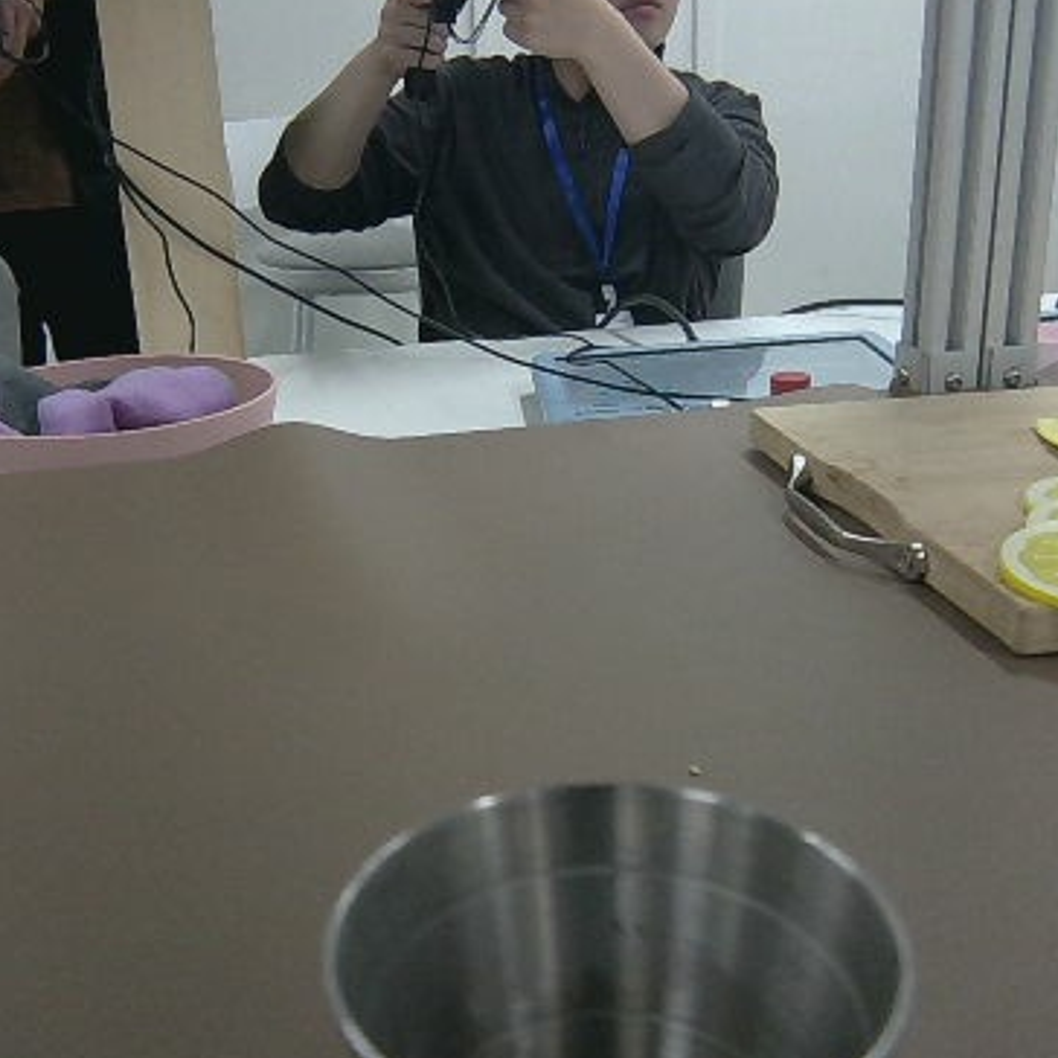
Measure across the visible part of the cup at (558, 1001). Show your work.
Physical size: about 7.7 cm
Opposite edges: (332, 1001), (908, 1001)
Size in pixels = 908 - 332 = 576 px
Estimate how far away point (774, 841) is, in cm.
20.8
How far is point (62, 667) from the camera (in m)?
0.43
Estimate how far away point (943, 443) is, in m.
0.57
